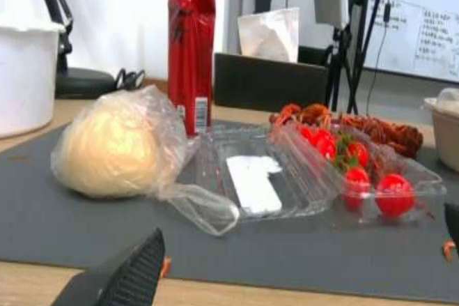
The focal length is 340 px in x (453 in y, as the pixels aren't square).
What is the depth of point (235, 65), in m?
0.654
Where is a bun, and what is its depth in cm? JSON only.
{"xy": [115, 153], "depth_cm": 25.6}
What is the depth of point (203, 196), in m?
0.250
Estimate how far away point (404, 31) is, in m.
2.423
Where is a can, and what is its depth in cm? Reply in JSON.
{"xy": [191, 56], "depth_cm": 41.0}
